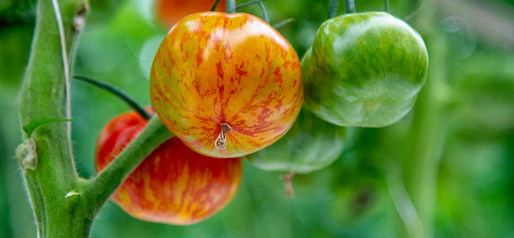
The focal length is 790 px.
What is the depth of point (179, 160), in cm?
40.0
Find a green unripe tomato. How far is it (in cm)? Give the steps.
Pixel: (364, 70)
Endpoints: (305, 95), (424, 44)
Size in the image = sqrt((424 - 305)**2 + (95 - 44)**2) = 129 px
Physical size ~ 5.5 cm
Distance = focal length * physical size / size in the image = 790 * 5.5 / 129 = 33.7 cm
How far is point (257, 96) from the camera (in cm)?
32.0
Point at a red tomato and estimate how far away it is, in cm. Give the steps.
Pixel: (226, 83)
Endpoints: (155, 57), (298, 110)
Size in the image = sqrt((298 - 155)**2 + (110 - 57)**2) = 153 px
Physical size ~ 6.2 cm
Distance = focal length * physical size / size in the image = 790 * 6.2 / 153 = 32.0 cm
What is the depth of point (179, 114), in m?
0.325
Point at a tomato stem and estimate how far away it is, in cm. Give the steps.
Pixel: (117, 95)
Endpoints: (75, 76), (150, 115)
Size in the image = sqrt((150 - 75)**2 + (115 - 76)**2) = 85 px
Physical size ~ 4.2 cm
Distance = focal length * physical size / size in the image = 790 * 4.2 / 85 = 39.0 cm
